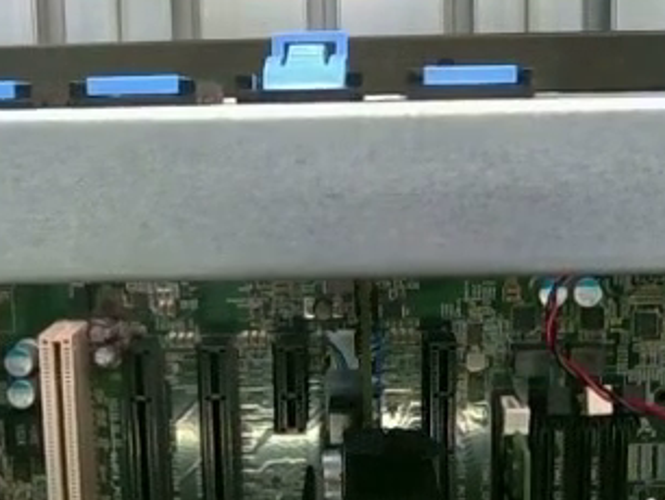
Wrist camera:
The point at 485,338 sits 0.240 meters from the camera.
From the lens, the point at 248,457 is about 0.247 meters away.
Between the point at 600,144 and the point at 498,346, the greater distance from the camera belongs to the point at 498,346.
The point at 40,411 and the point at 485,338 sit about 0.126 meters from each other.
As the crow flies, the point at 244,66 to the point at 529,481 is 0.140 meters.
